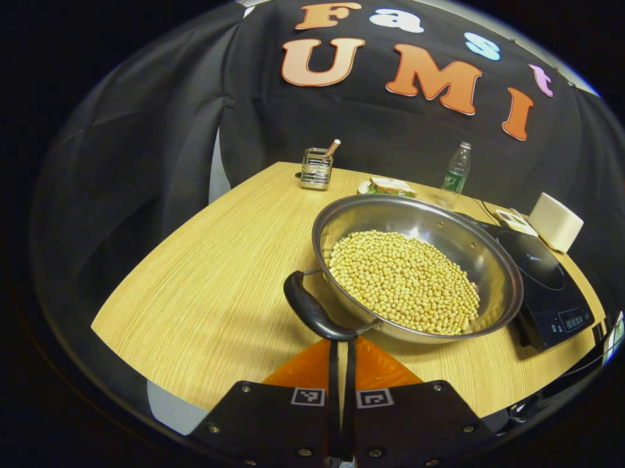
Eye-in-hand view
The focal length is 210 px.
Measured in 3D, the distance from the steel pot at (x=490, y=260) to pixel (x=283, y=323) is 0.31 m.
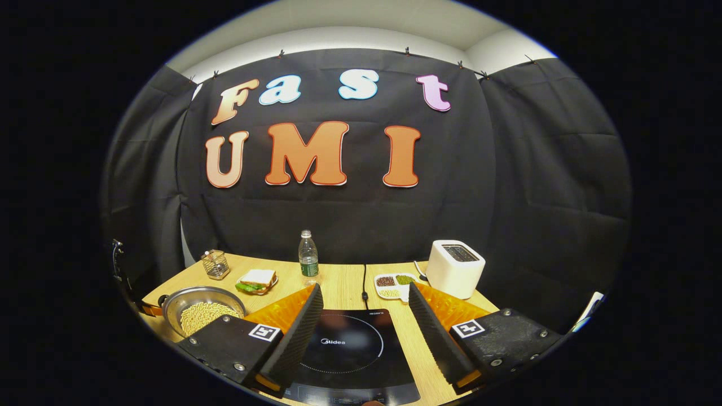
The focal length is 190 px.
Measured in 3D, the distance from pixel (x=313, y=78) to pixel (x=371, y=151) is 0.53 m.
